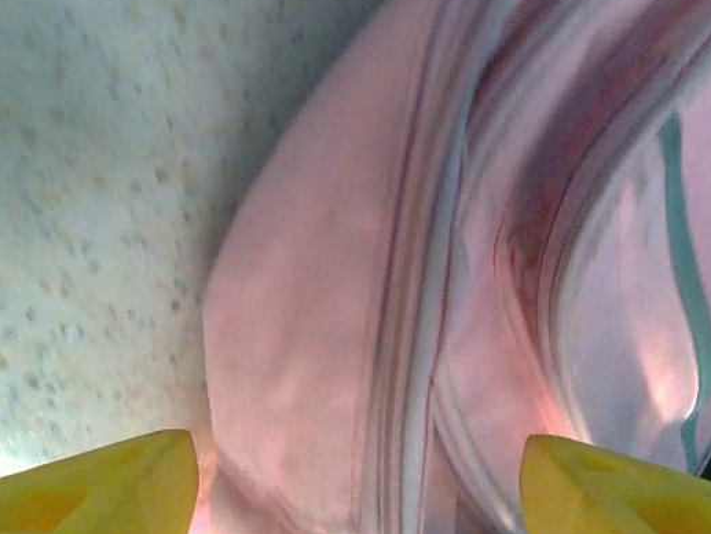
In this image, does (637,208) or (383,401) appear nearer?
(383,401)

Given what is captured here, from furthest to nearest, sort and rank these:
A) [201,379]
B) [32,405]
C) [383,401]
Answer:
[201,379] > [32,405] > [383,401]

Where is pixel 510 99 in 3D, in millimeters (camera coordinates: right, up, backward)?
(34, 37, -117)

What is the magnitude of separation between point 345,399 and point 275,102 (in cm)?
8.2

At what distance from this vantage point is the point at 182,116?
0.435ft

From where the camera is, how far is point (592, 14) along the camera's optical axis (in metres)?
0.122

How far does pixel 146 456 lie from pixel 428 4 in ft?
0.320

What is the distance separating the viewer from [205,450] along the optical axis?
181mm

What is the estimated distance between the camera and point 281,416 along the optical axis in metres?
0.128

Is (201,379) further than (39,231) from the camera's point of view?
Yes

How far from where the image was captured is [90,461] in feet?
0.252

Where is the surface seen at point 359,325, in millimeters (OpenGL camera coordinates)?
(1, -13, -115)

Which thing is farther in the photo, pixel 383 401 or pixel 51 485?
pixel 383 401

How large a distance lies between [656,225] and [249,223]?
11.0 cm

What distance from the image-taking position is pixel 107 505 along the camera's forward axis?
0.065 m

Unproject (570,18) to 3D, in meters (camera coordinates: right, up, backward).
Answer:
(0.048, 0.055, -0.119)

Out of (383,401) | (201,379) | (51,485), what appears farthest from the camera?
(201,379)

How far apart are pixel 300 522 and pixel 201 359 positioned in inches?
2.32

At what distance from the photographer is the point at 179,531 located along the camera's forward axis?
8.7 cm

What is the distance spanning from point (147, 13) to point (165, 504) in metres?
0.102

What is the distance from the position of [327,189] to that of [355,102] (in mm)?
19

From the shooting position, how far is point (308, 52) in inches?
5.83

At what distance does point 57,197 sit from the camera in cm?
12.1
